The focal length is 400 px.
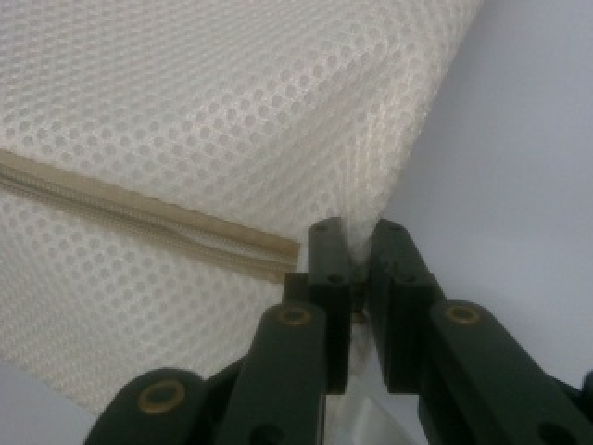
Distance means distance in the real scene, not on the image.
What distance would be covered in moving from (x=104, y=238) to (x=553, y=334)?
153 mm

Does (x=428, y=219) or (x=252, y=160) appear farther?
(x=428, y=219)

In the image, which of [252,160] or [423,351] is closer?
[423,351]

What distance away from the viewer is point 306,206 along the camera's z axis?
0.325 ft

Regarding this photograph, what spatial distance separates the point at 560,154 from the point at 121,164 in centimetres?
14.5

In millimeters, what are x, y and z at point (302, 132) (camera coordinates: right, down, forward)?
(2, -22, 97)

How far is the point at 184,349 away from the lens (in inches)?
4.36

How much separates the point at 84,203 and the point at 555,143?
0.155m

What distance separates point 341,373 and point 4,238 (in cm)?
10.4

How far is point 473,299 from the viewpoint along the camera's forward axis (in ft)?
0.485

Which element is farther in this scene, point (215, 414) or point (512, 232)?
point (512, 232)

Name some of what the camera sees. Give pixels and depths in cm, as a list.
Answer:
- zipper [112,208]: 10.7 cm

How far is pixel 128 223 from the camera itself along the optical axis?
4.21 inches

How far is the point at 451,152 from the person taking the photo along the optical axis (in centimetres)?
14.9

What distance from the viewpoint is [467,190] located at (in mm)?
148

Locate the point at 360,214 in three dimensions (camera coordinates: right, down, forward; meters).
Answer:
(0.015, -0.002, 0.093)

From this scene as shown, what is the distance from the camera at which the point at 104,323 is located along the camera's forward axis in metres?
0.116

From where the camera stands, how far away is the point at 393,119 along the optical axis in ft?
0.299
